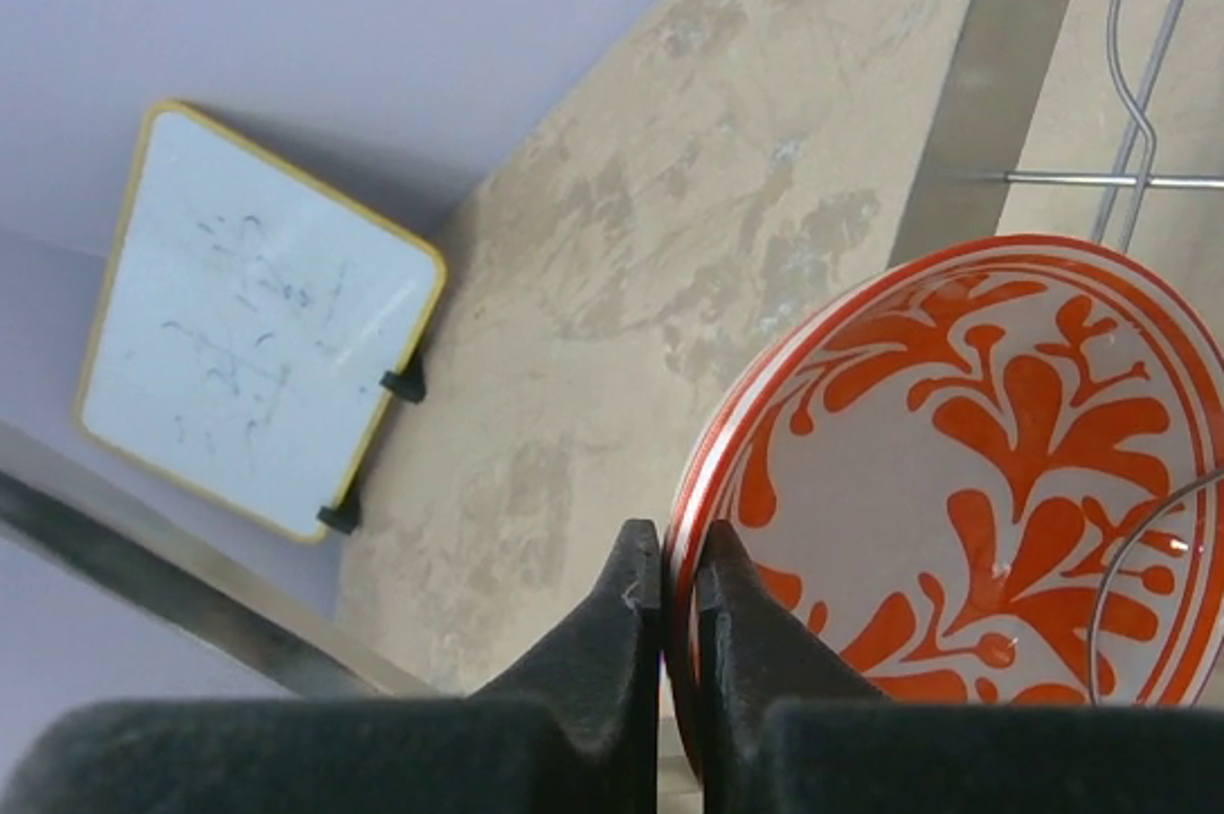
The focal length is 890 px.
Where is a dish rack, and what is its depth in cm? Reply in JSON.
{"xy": [973, 169], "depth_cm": 19.3}
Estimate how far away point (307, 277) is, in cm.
61.3
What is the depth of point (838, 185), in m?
0.324
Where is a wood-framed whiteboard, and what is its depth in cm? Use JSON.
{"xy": [262, 300], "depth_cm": 62.5}
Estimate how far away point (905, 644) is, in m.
0.163
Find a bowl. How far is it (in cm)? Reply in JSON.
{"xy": [932, 466], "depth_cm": 16.0}
